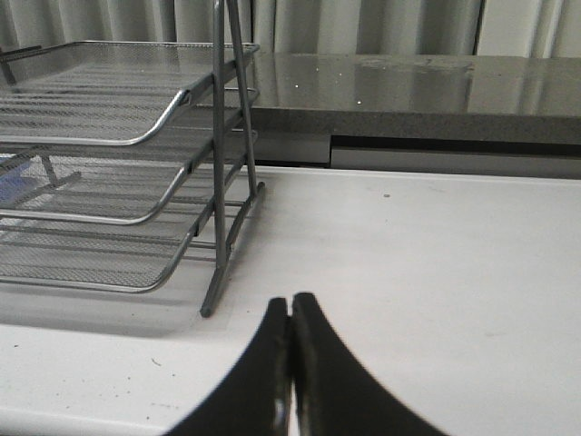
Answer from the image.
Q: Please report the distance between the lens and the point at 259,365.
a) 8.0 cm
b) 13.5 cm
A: a
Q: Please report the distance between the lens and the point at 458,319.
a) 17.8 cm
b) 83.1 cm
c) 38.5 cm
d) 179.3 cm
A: c
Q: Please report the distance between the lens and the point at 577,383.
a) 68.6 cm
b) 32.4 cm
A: b
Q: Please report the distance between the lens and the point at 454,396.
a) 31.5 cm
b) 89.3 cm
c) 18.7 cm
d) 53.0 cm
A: a
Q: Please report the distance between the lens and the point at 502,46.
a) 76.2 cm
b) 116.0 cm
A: b
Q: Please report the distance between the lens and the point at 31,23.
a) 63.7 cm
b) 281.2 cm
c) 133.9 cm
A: c
